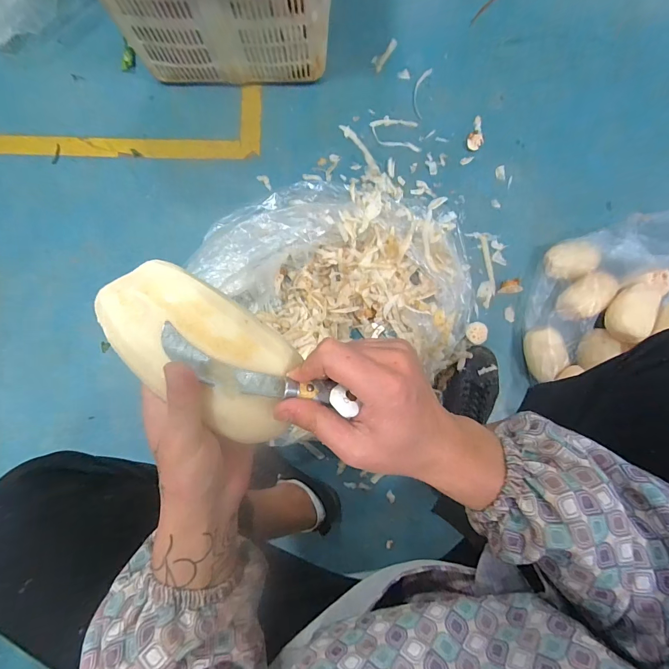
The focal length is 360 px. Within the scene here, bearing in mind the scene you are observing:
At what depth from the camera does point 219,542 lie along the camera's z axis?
28.0 centimetres

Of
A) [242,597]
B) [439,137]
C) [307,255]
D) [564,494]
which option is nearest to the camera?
[564,494]

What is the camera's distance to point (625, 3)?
910mm

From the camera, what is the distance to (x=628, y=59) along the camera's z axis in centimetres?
88.4

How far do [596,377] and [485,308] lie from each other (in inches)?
14.84

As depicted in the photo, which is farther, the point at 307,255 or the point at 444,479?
the point at 307,255

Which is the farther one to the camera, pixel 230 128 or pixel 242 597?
pixel 230 128

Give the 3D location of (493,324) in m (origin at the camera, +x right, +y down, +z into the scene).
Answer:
(0.336, -0.021, 0.771)

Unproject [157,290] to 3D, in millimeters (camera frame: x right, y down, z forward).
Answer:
(-122, -30, 251)

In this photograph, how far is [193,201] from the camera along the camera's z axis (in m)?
0.813

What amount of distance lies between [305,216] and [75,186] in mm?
524

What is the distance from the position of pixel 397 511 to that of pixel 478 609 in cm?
45.1

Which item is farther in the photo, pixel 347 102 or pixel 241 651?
pixel 347 102

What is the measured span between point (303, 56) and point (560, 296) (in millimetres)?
723

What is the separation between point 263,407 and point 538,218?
793 mm

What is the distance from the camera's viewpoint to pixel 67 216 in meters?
0.774

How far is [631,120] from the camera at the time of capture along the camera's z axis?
887mm

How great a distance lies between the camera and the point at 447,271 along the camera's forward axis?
27.43 inches

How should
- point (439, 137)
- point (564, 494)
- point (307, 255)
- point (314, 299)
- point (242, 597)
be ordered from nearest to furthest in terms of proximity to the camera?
point (564, 494), point (242, 597), point (307, 255), point (314, 299), point (439, 137)

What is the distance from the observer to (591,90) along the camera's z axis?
87.7 cm

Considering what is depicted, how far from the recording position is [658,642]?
0.248 meters

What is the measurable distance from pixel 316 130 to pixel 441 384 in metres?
0.626

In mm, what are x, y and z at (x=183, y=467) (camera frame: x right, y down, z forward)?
(-102, 90, 245)
